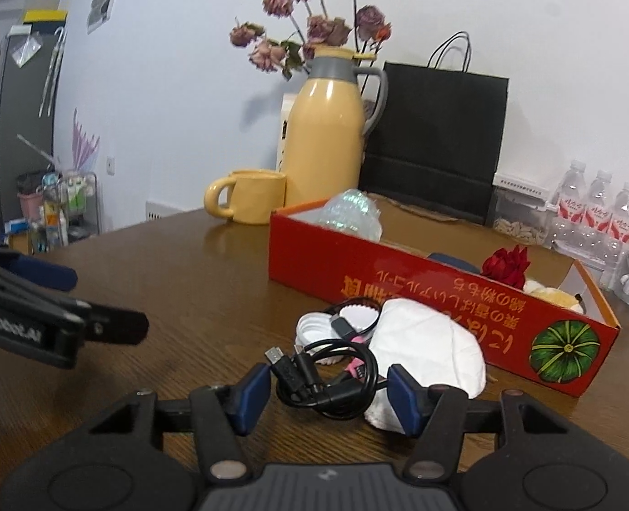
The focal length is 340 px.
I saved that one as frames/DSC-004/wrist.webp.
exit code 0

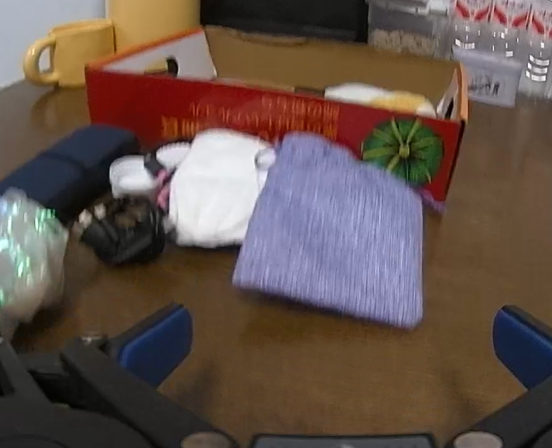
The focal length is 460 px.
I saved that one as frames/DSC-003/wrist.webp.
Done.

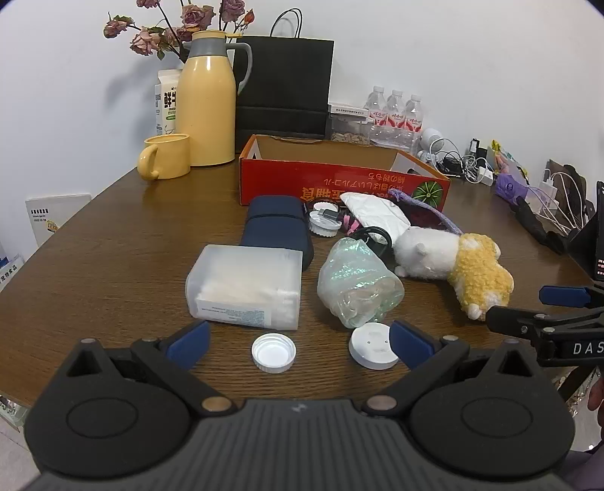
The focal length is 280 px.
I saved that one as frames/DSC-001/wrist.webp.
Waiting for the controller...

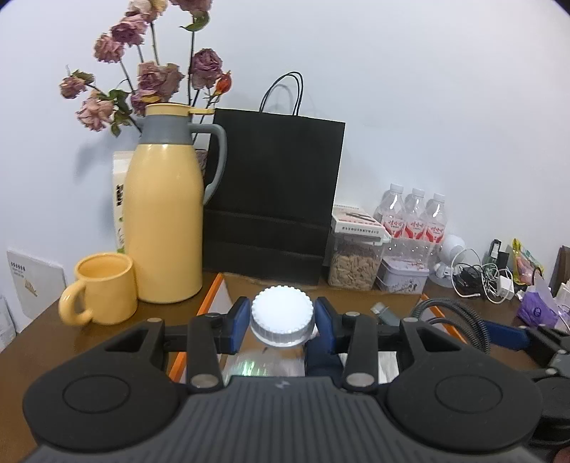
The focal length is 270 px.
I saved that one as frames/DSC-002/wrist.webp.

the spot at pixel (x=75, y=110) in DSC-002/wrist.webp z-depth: 527 millimeters.
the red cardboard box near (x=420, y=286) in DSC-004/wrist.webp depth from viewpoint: 258 millimeters.
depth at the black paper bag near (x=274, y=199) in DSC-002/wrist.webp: 503 millimeters.
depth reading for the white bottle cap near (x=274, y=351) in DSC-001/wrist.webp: 182 millimeters.
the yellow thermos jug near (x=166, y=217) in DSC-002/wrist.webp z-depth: 363 millimeters.
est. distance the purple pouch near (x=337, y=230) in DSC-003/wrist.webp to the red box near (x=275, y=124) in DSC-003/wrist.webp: 124 millimeters.
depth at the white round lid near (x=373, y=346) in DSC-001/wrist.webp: 193 millimeters.
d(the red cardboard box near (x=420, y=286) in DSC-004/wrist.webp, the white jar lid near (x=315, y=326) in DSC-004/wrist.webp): 90 millimeters.
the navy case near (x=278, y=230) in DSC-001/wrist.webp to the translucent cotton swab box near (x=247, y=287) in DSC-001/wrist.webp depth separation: 91 millimeters.
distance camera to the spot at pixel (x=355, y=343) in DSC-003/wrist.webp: 222 millimeters.
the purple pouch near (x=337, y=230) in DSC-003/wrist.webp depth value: 252 millimeters.
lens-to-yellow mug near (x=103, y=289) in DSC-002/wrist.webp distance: 298 millimeters.
